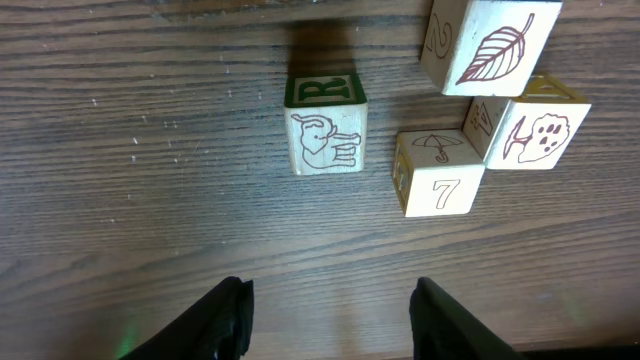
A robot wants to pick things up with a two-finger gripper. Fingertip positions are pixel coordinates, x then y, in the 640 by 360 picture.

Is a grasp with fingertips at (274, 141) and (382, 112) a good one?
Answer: Yes

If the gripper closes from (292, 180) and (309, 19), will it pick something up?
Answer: Yes

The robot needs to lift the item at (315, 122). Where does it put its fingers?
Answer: [[264, 117], [385, 107]]

